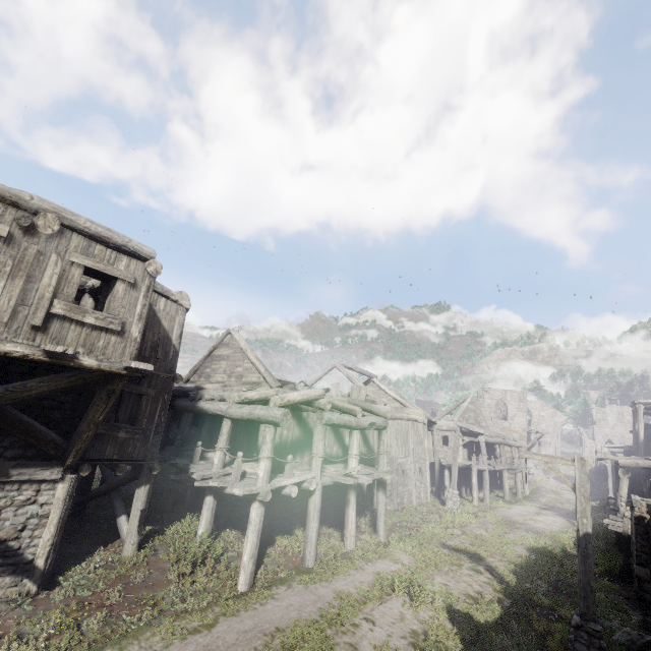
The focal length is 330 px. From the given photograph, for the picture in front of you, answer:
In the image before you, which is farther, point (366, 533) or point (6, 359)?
point (366, 533)

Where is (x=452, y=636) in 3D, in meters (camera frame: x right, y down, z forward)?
(3.06, 7.51, 7.87)

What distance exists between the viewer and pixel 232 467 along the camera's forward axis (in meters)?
11.8

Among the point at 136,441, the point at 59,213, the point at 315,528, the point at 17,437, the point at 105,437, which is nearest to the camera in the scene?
the point at 59,213

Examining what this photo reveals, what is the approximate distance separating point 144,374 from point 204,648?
5.83 m

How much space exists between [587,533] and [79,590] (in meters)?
12.5

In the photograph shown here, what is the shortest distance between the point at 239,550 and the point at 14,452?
23.7 feet

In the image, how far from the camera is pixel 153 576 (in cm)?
905

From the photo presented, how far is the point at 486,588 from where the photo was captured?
1063 cm

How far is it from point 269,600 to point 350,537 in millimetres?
4814

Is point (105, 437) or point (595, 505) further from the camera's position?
point (595, 505)

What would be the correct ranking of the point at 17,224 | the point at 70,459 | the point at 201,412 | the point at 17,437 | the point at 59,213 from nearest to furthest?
the point at 17,224 → the point at 59,213 → the point at 17,437 → the point at 70,459 → the point at 201,412

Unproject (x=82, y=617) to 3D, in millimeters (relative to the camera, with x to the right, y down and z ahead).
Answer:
(-5392, 6500, 7234)

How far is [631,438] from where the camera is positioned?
178 feet

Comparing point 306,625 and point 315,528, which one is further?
point 315,528

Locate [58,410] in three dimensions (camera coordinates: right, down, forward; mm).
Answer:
(-6966, 2216, 8492)

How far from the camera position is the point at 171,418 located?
14.4 metres

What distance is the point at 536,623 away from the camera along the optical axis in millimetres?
9258

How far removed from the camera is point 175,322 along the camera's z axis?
11297mm

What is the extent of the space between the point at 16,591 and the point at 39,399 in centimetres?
442

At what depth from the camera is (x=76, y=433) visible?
819 cm

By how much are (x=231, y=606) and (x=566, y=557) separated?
1603 cm

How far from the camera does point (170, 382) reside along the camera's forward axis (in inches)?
433
